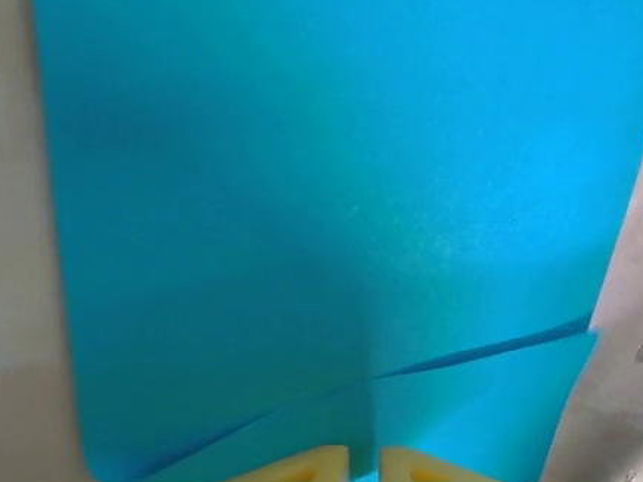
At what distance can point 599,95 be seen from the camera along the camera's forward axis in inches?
3.56

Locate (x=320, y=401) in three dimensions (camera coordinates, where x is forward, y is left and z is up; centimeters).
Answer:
(8.4, 0.0, -2.3)

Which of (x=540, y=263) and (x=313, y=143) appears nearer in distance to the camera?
(x=313, y=143)

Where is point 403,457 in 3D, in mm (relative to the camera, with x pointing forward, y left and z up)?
(82, -12, -31)

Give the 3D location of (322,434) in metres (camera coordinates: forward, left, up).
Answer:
(0.087, 0.000, -0.029)

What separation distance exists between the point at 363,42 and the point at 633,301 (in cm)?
9.5

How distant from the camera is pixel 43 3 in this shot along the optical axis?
0.163 feet

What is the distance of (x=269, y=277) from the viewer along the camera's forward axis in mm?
72

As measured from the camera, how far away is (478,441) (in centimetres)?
11.1

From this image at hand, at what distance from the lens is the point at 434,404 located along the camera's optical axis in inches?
3.88

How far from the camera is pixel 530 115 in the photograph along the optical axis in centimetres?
8.4

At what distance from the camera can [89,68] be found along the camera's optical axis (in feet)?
0.174

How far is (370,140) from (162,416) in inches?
1.66

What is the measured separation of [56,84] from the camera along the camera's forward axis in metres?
0.052

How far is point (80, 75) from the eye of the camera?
0.053m

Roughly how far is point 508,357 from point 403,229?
0.135 feet

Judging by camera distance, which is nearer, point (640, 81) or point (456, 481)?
point (456, 481)

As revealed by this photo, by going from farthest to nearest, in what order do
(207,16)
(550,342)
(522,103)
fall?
(550,342)
(522,103)
(207,16)

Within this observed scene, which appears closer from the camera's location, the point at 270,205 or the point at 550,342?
the point at 270,205

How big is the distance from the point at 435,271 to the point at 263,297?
0.093ft

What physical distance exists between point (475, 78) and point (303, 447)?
5.8 centimetres

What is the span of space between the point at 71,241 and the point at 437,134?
46mm

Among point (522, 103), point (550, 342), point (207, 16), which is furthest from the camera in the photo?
point (550, 342)
